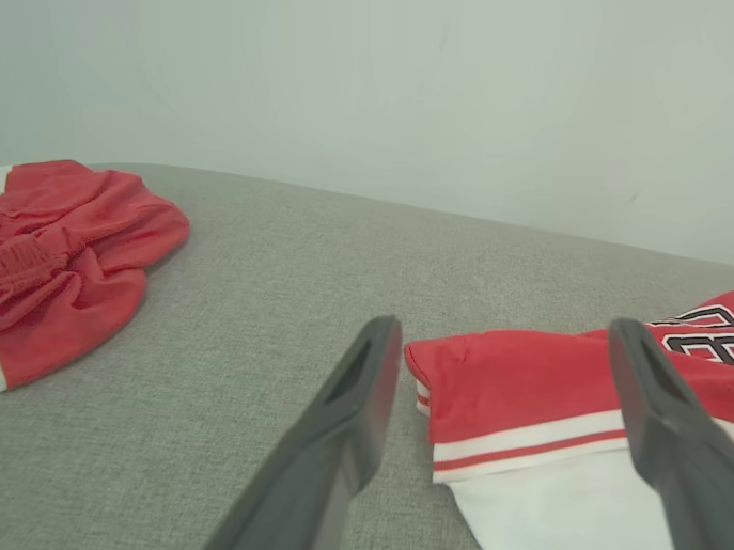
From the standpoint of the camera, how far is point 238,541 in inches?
2.57

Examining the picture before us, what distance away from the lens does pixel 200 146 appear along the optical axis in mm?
700

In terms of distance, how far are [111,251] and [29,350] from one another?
84 millimetres

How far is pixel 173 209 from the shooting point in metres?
0.376

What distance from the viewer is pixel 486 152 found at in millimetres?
636

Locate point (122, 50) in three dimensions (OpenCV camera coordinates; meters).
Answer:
(-0.271, -0.253, 0.665)

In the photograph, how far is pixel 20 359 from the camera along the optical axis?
0.255 m

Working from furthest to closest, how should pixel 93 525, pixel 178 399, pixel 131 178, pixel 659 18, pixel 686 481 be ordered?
1. pixel 659 18
2. pixel 131 178
3. pixel 178 399
4. pixel 93 525
5. pixel 686 481

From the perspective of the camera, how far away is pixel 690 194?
0.608m

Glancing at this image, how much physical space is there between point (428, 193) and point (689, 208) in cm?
34.7

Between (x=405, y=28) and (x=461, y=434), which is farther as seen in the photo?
(x=405, y=28)

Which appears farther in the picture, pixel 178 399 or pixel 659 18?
pixel 659 18

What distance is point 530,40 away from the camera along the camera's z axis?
57.2 cm

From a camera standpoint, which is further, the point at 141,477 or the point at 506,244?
the point at 506,244

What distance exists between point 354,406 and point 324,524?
1.9 centimetres

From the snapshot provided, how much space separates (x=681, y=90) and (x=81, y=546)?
2.207ft

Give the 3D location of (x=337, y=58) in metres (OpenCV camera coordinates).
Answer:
(-0.031, -0.246, 0.623)

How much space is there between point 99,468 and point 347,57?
1.710ft

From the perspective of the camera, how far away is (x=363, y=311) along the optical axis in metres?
0.313

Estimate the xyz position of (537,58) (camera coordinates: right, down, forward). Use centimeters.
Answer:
(19.3, -24.9, 57.8)

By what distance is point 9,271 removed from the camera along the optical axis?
0.250 metres

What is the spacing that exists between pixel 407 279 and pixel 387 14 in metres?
0.377

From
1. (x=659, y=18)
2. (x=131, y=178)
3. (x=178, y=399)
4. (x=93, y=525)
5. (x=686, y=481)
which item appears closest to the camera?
(x=686, y=481)
